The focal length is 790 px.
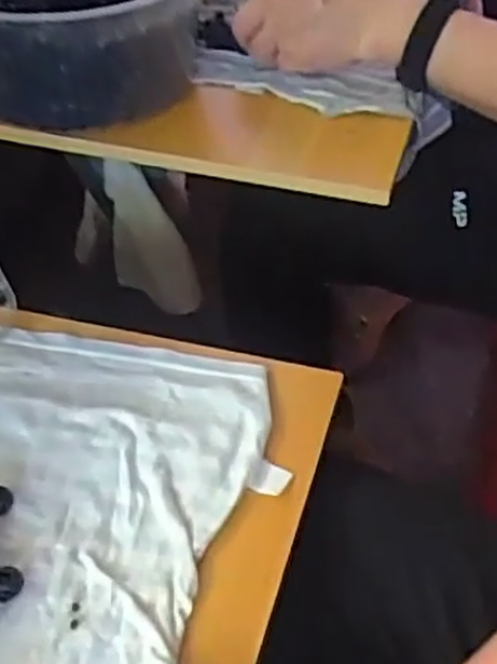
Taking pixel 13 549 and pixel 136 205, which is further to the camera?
pixel 136 205

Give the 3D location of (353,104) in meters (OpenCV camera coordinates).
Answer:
(0.084, -0.180, 0.643)

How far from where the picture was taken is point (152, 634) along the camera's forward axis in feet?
1.240

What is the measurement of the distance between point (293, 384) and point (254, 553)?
0.395ft

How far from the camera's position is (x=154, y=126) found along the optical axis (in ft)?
2.018

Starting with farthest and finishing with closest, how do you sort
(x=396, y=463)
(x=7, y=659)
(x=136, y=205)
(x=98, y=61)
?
(x=396, y=463), (x=136, y=205), (x=98, y=61), (x=7, y=659)

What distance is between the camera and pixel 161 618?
0.384 meters

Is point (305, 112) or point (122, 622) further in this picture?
point (305, 112)

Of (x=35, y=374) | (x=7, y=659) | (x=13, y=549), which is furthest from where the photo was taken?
(x=35, y=374)

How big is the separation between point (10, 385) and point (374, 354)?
0.741 metres

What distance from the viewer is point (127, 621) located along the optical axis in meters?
0.385

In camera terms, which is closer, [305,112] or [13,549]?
[13,549]

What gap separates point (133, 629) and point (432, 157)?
519 millimetres

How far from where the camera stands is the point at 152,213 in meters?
0.806

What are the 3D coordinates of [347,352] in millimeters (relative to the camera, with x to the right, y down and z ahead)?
(145, 31, 1149)

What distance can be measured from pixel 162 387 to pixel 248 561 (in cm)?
13.5

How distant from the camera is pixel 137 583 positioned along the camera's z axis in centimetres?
39.8

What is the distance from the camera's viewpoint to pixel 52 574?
0.407 m

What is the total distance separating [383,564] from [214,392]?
0.477ft

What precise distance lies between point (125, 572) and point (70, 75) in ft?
1.177

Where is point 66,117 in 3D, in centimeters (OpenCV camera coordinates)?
(-13.5, -15.8, 61.5)

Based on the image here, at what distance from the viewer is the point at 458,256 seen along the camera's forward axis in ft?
2.300

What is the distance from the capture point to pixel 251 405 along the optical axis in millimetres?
474
